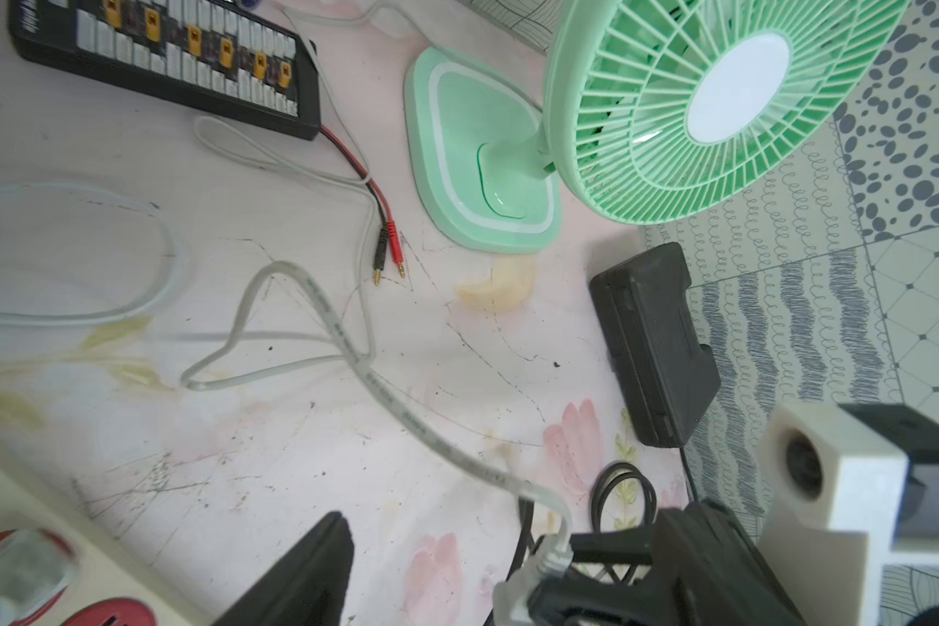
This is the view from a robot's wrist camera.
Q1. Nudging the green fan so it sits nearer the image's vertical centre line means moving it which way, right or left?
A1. left

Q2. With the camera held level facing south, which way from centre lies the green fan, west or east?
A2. west

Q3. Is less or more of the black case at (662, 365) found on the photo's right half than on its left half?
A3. more

